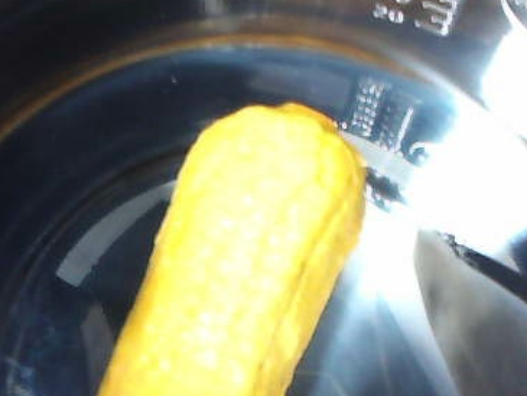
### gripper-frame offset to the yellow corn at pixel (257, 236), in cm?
Right: 1.2 centimeters, up: 0.6 centimeters, back: 0.7 centimeters

